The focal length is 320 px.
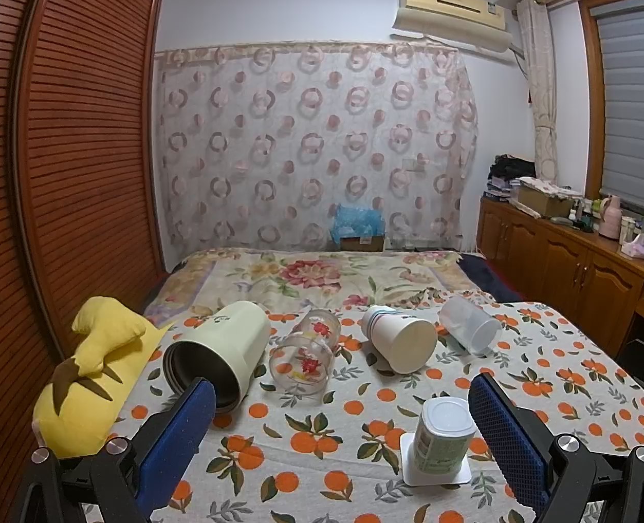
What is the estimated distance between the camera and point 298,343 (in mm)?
316

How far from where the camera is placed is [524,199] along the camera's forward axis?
1.73 meters

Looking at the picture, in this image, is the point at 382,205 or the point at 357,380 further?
the point at 382,205

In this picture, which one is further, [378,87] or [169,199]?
[169,199]

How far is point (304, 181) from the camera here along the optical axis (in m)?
2.19

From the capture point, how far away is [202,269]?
51.17 inches

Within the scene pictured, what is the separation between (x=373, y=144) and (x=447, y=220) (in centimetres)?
80.0

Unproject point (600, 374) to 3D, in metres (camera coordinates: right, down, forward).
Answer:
(0.400, 0.153, 0.300)

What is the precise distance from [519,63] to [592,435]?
2822 mm

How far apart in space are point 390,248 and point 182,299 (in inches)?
65.22

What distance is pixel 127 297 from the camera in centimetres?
102.7

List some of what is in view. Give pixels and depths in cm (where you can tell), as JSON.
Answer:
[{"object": "cream mug", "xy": [220, 354], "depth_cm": 26.8}, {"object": "small green-and-white cup", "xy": [441, 441], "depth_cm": 19.8}, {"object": "clear plastic cup", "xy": [469, 325]}, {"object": "orange-print cloth", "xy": [323, 505], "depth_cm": 19.7}, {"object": "paper cup", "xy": [401, 339], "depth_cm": 33.8}, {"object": "flowered glass", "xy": [306, 357]}]

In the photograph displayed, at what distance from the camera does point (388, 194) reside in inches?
87.99

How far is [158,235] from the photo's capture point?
131.5 cm

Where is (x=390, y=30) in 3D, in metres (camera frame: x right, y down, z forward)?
(0.462, -1.717, 1.823)

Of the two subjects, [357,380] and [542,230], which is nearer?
[357,380]

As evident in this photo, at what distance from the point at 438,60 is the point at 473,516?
2521 millimetres

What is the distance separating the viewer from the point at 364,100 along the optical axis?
6.600 ft
